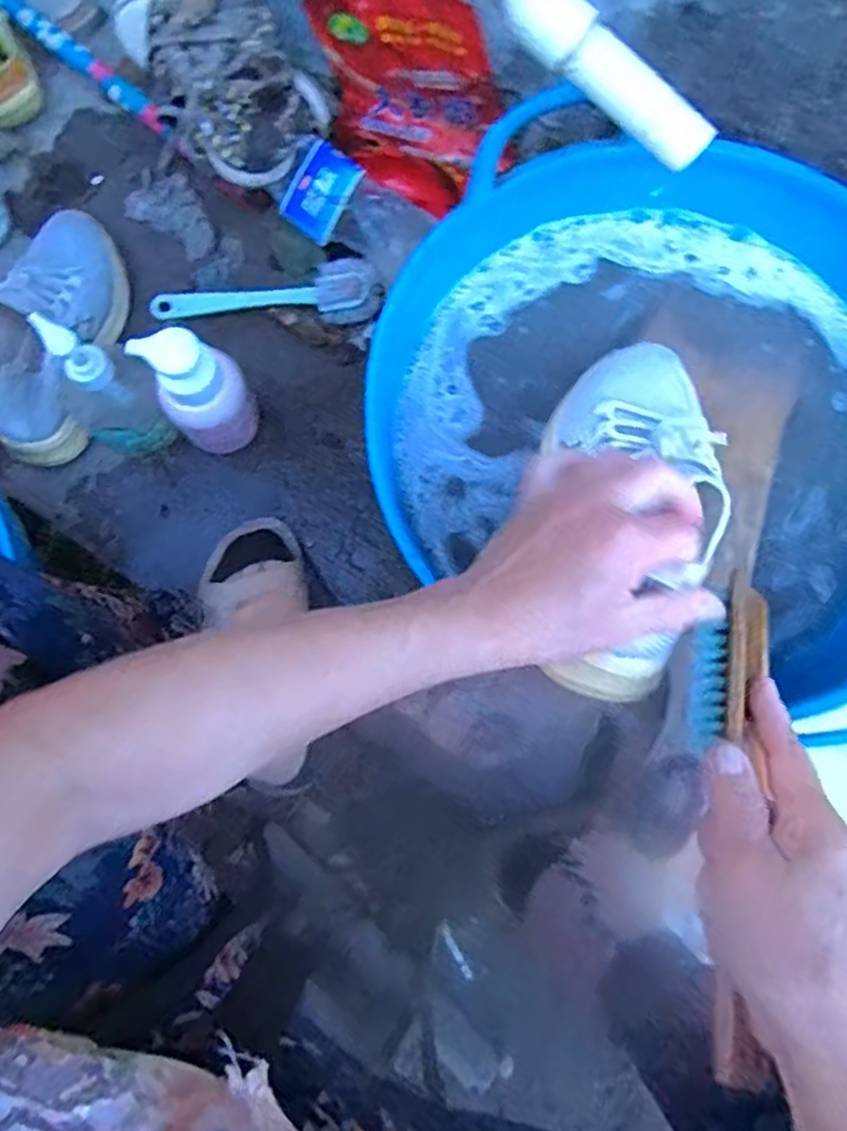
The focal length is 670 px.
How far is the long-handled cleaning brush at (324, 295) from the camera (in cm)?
62.2
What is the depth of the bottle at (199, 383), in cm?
54.4
